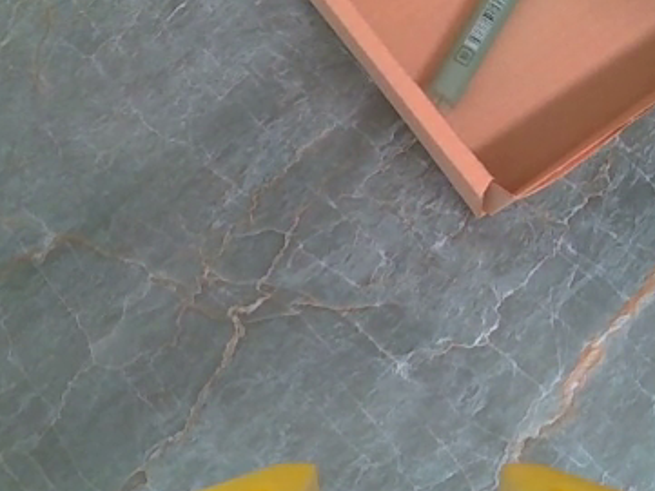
Operator: Along the viewing direction, how far away is the spot at (66, 421) in inches?
Robot: approximately 9.0 in
Operator: What distance is the spot at (124, 176) from the camera at in inches?
Robot: approximately 9.4 in
Operator: which one closer to camera, the spot at (87, 37) or the spot at (572, 310)?
Robot: the spot at (572, 310)
Operator: Next, the distance between the spot at (87, 37) and the paper box at (625, 15). Measure in inches.
Robot: approximately 7.1 in
Operator: Find the distance between the paper box at (625, 15) and the camera. Measure in inches.
Robot: approximately 8.8 in
Operator: If I'm looking through this camera, how far away is the spot at (198, 328) in inches?
Robot: approximately 9.0 in
Operator: Quick check: how far is the spot at (178, 192) from the spot at (142, 227) in inches?
Robot: approximately 0.6 in
